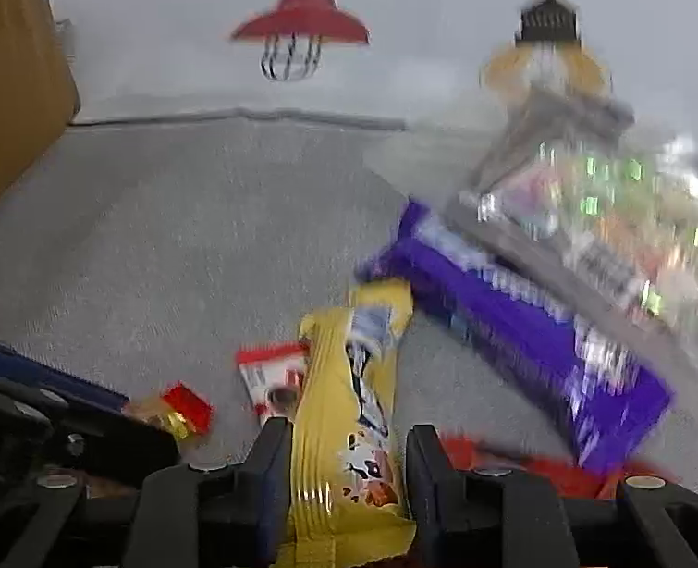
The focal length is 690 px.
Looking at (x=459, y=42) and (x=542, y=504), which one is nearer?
(x=542, y=504)

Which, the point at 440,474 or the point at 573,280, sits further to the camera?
the point at 573,280

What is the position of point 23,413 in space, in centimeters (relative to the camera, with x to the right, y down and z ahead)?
(-6.6, 2.7, 12.9)

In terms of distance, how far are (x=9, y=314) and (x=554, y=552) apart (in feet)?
0.84

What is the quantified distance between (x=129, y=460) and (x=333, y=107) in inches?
9.04

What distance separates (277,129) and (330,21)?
0.08m

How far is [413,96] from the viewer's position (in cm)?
34.1

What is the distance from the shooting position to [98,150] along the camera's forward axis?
1.158ft

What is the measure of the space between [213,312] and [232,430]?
0.181 feet

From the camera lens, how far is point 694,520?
0.08 meters

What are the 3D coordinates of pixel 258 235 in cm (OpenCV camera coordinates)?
(-3.7, -2.0, 28.4)

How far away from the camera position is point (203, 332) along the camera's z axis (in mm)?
249

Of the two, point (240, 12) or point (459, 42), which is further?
point (240, 12)

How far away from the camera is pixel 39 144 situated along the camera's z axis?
35.6cm

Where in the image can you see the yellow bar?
[349,442]

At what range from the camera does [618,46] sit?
1.067 ft

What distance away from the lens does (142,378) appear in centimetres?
23.5

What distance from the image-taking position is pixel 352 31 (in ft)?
1.20
